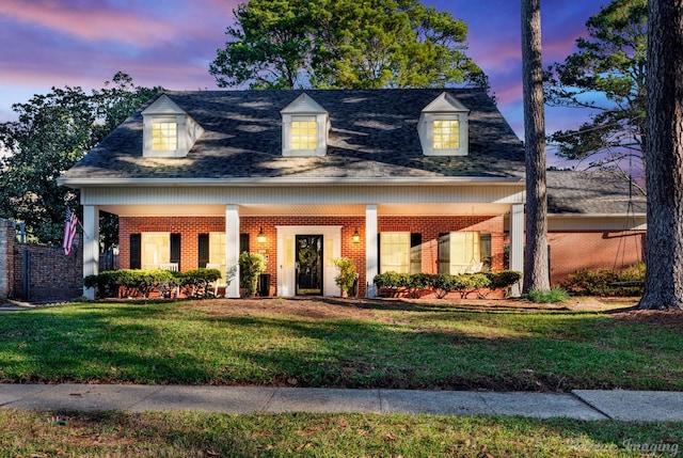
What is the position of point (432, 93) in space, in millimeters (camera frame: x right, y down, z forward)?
(3492, -5187, 19344)

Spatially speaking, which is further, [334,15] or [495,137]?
[334,15]

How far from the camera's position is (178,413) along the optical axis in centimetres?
445

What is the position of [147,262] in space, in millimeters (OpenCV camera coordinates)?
(-6701, 1144, 17484)

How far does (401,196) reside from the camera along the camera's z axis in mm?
14688

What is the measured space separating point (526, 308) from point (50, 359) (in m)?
10.2

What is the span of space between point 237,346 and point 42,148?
20301 millimetres

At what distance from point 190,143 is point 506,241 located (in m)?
11.8

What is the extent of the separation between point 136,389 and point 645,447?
187 inches

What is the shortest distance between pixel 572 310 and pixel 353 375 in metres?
8.21

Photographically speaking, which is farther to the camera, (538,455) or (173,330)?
(173,330)

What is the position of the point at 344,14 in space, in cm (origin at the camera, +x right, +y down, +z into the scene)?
(14, -1151, 2711)

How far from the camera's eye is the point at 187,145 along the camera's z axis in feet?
52.5

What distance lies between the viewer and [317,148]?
52.0 ft

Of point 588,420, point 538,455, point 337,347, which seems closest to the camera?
point 538,455

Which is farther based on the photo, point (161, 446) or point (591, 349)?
point (591, 349)

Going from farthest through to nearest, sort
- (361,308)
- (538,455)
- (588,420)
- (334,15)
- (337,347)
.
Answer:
1. (334,15)
2. (361,308)
3. (337,347)
4. (588,420)
5. (538,455)

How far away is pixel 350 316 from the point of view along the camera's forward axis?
10.3 meters

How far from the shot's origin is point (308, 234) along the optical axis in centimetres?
1762

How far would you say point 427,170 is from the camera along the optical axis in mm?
14664

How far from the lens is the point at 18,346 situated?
718 cm

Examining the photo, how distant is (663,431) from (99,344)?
6773 millimetres

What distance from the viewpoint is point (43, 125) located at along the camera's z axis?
2295 cm
